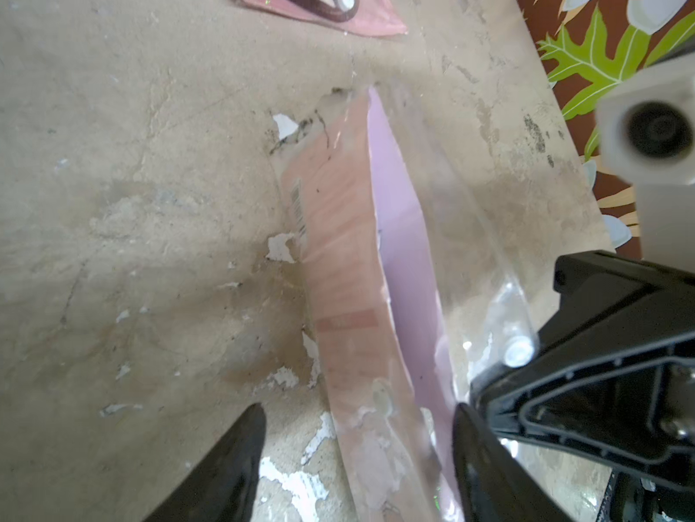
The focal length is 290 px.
I'm teleoperating. How do I nudge the gripper in its own frame to get to the torn pink wrapper @ (375,20)?
Answer: 12 mm right, 147 mm up and 264 mm forward
